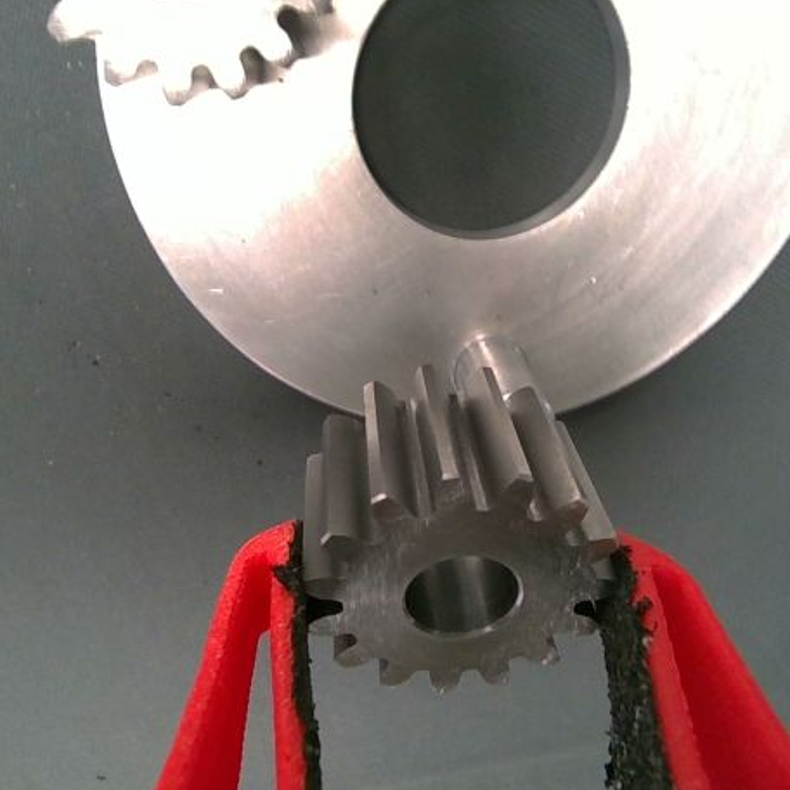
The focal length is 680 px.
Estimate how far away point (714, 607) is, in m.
0.195
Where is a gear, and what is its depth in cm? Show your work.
Pixel: (456, 541)
Edges: (305, 528), (610, 528)
Size in the image = 610 - 305 = 305 px
Real size: about 3.9 cm
Distance = focal length * real size / size in the image = 680 * 3.9 / 305 = 8.7 cm
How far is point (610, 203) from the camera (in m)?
0.129
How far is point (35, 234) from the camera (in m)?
0.130
